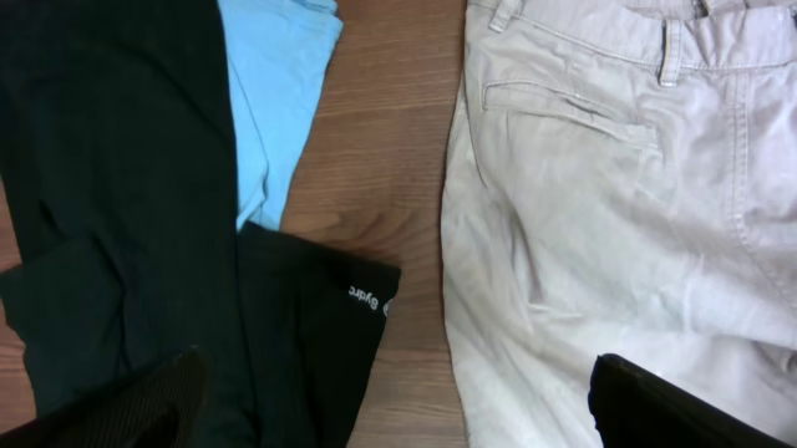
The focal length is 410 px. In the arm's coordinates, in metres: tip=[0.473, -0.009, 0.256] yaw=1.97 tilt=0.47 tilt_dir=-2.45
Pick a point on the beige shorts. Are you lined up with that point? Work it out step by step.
Beige shorts: pixel (620, 193)
Spot straight below the gripper: (441, 263)
Offset right in the image ≈ 0.133 m
Offset up in the image ≈ 0.059 m
Image right, in the arm's axes = (cos(yaw), sin(yaw)) = (cos(1.97), sin(1.97)) = (-0.389, 0.921)
Image up, in the arm's axes = (-sin(yaw), cos(yaw)) = (-0.921, -0.389)
Move = offset right × image right + offset up × image up = 0.133 × (-0.389, 0.921) + 0.059 × (-0.921, -0.389) = (-0.106, 0.100) m
Target = tip + move = (0.473, -0.009) + (-0.106, 0.100) = (0.367, 0.091) m
Distance to move = √((-0.106)² + 0.100²) = 0.146 m
Lined up (within 0.02 m)? 0.146 ≥ 0.02, so no
